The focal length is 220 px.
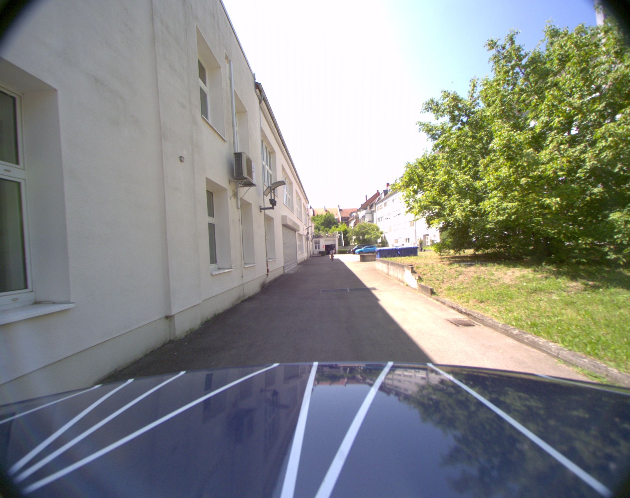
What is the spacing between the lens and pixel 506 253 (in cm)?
875

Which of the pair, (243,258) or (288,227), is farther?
(288,227)

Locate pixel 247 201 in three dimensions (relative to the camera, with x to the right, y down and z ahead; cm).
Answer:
(-244, -177, 785)

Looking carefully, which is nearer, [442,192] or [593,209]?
[593,209]

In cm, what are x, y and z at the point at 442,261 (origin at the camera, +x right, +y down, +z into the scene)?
(713, 56, 1249)

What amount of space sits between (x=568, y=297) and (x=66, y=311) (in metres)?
8.89

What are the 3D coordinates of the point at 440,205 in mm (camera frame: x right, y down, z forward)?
(5357, -1970, 9522)

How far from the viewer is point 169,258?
12.4ft

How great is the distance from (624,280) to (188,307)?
1028 centimetres

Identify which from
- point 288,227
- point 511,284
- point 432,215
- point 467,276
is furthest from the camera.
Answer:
point 288,227

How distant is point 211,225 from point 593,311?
8861 mm

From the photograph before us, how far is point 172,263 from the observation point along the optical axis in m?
3.84

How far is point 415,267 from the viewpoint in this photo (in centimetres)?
1022

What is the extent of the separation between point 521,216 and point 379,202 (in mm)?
55519

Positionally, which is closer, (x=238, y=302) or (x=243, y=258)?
(x=238, y=302)

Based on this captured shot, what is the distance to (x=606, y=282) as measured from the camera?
18.1 feet

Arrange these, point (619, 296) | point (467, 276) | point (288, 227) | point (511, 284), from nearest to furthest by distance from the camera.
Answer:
point (619, 296)
point (511, 284)
point (467, 276)
point (288, 227)

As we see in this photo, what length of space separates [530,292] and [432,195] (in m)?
5.14

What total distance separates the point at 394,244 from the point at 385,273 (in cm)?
4110

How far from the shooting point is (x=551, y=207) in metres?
5.36

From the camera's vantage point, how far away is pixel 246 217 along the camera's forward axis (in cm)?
821

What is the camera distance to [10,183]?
227 centimetres

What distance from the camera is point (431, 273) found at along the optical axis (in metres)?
8.48
